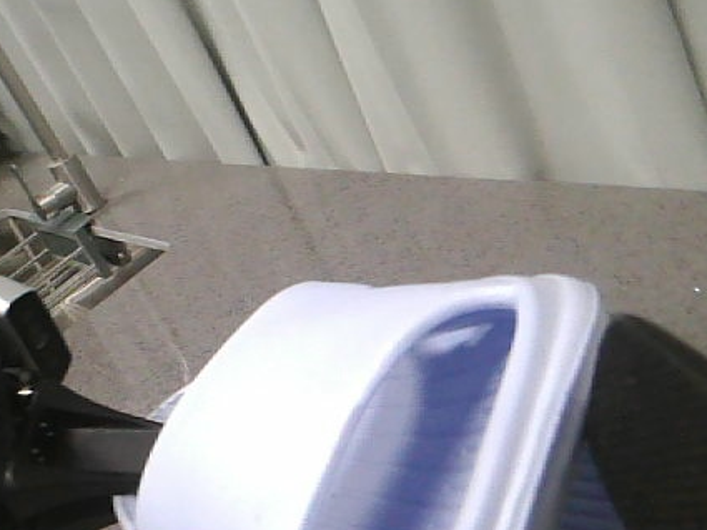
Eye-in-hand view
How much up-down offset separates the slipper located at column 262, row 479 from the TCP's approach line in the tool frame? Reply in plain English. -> The tool-frame vertical offset from the gripper line to the slipper located at column 262, row 479 comes out to 27 millimeters down.
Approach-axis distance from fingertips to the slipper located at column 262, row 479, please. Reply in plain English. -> In the gripper's forward direction, the gap from the tips to the slipper located at column 262, row 479 measures 11 millimeters.
